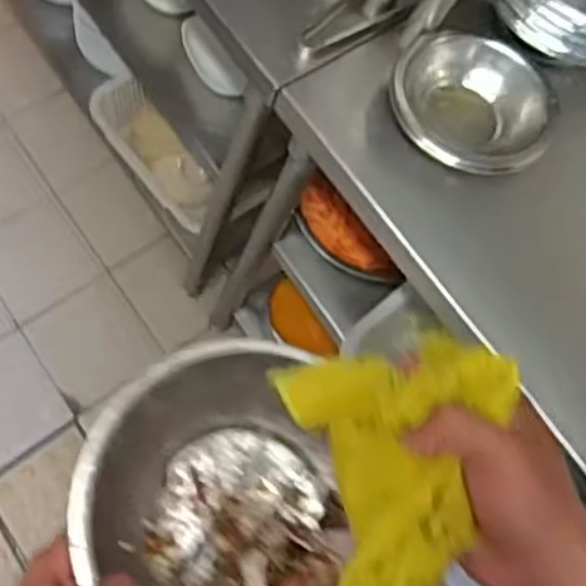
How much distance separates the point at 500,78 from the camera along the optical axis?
0.776m

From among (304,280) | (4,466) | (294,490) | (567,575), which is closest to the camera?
(567,575)

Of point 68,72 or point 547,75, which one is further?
point 68,72

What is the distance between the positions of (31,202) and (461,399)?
1.272 m

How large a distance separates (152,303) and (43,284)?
217 millimetres

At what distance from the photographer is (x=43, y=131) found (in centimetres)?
155.7

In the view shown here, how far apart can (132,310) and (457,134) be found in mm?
896

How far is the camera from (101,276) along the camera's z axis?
152.8cm

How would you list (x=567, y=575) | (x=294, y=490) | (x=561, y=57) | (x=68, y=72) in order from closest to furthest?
1. (x=567, y=575)
2. (x=294, y=490)
3. (x=561, y=57)
4. (x=68, y=72)

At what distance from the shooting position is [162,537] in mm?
614

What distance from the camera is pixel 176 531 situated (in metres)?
0.618

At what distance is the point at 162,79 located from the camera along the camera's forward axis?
120.4cm

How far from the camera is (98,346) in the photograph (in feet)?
4.939

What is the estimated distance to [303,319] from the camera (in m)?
1.268

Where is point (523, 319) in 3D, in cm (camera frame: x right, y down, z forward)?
(21.6, 2.1, 82.1)

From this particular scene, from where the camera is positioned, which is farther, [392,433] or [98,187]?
[98,187]

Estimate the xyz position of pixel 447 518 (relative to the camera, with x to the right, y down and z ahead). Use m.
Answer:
(0.074, 0.111, 0.437)

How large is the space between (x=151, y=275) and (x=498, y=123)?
87.8 centimetres

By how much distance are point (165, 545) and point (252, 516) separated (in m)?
0.069

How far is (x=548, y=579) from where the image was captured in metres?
0.434

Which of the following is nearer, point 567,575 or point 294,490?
point 567,575

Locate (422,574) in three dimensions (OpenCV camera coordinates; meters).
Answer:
(0.061, 0.138, 0.437)

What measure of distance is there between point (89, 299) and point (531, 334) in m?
0.932
